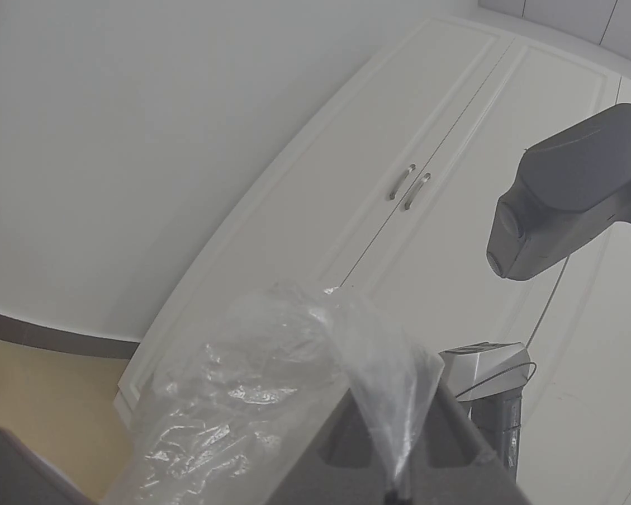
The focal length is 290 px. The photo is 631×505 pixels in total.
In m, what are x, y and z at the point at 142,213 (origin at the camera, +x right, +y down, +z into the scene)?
(-0.535, -0.102, 0.853)

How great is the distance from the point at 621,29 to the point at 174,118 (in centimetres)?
224.0

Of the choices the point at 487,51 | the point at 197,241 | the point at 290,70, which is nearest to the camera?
the point at 487,51

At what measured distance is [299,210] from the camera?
0.744 meters

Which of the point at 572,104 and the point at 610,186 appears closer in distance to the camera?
the point at 610,186

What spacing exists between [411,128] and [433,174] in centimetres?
16.0

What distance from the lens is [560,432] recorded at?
1.238 ft

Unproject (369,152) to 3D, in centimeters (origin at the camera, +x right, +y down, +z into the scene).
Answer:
(13.5, -26.1, 71.8)

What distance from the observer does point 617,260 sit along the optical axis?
400mm

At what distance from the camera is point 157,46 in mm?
589

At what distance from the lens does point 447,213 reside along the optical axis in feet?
1.950

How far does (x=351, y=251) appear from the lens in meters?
0.660

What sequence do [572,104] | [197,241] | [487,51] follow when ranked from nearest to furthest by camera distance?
[572,104] → [487,51] → [197,241]

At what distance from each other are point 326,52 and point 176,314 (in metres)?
1.006

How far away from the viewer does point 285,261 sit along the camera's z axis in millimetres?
718

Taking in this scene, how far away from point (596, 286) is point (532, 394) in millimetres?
262

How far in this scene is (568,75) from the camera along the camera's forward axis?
0.535m

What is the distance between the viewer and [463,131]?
2.061 ft

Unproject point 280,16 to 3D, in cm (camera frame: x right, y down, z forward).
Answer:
(-15.2, -71.1, 73.2)

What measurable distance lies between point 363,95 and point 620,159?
84.6 centimetres

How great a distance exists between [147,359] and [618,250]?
123.6 cm

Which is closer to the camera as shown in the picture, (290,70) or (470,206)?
(470,206)

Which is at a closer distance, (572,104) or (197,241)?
(572,104)
